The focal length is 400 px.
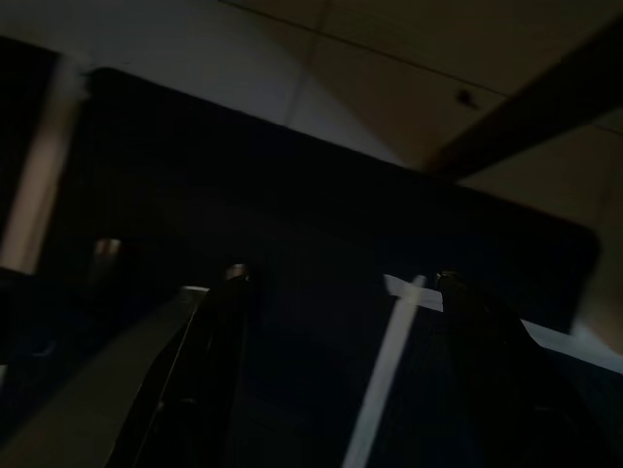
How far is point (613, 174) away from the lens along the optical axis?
67.0cm

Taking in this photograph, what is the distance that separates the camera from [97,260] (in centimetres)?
64.1

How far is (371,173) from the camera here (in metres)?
0.672

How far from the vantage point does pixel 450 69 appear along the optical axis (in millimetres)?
685

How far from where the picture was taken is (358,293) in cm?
66.2

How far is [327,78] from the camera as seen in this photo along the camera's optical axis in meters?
0.687

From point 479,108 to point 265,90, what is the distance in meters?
0.371

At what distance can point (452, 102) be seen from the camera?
2.225ft

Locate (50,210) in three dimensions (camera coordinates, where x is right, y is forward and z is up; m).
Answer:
(-0.445, 0.668, 0.031)

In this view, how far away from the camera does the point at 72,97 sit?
2.216 ft

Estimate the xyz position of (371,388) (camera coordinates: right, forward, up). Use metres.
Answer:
(0.100, 0.659, -0.268)

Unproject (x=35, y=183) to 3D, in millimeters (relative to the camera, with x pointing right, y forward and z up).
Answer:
(-471, 670, 76)

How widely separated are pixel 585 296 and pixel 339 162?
470 millimetres

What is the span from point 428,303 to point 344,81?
0.407 metres

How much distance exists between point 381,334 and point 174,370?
0.624 m

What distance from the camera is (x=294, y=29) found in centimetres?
69.6

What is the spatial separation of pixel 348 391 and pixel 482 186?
413 millimetres

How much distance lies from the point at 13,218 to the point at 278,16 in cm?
57.7
